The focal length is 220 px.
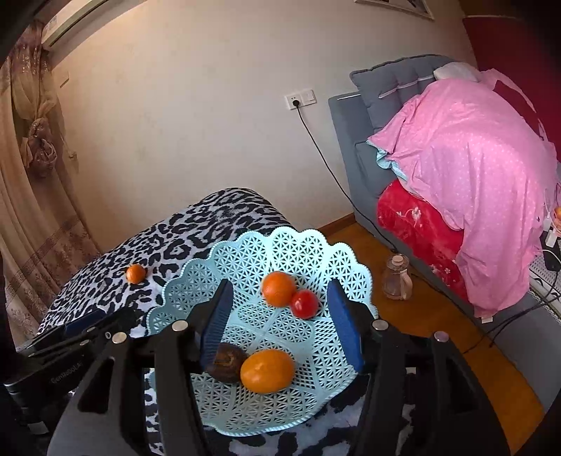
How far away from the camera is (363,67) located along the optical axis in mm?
1053

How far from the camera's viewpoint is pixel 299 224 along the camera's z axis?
1383 mm

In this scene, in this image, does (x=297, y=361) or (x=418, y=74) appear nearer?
(x=297, y=361)

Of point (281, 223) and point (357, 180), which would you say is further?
point (357, 180)

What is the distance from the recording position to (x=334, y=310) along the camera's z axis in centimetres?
10.3

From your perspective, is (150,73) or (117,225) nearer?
(150,73)

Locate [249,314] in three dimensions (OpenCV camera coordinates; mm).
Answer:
(-31, 94, 227)

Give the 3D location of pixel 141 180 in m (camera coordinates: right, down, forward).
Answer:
(-0.774, -0.280, 1.026)

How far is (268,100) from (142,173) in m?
0.812

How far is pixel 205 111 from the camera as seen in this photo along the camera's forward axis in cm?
98.2

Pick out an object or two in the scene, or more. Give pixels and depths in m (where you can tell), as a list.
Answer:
- red tomato (304, 303): 0.193 m
- pink quilt (473, 175)
- lone orange (136, 274): 0.329 m
- light blue lattice basket (316, 246): 0.227 m
- red blanket (421, 225): 0.810 m
- cable (333, 175)

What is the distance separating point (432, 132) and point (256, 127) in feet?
2.956

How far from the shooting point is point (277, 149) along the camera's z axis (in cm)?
116.3

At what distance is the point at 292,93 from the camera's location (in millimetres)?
1050

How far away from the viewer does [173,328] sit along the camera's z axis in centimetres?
7.4

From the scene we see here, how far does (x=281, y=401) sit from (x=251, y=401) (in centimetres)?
2.7

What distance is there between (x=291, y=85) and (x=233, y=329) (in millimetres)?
1247

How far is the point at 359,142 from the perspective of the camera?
1092mm
